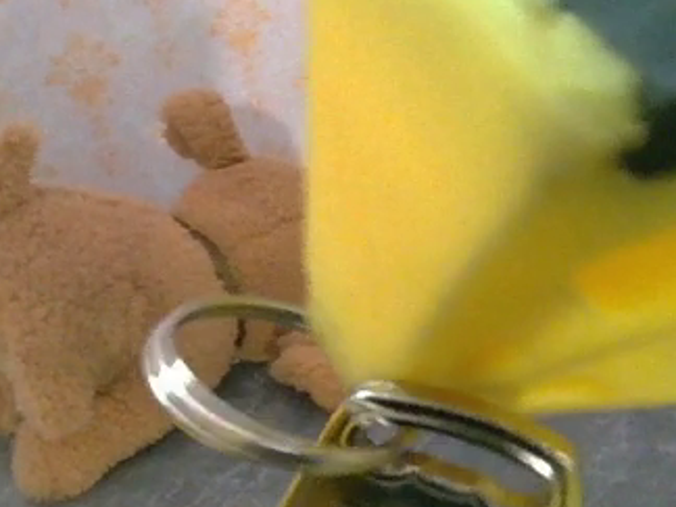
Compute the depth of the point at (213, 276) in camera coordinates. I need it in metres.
Around 0.419 m
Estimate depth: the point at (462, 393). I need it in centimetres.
Around 6.4 cm
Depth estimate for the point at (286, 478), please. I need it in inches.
Around 14.6 in
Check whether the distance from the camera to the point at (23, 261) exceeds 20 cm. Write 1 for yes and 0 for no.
1
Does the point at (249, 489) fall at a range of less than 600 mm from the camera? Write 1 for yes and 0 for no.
1
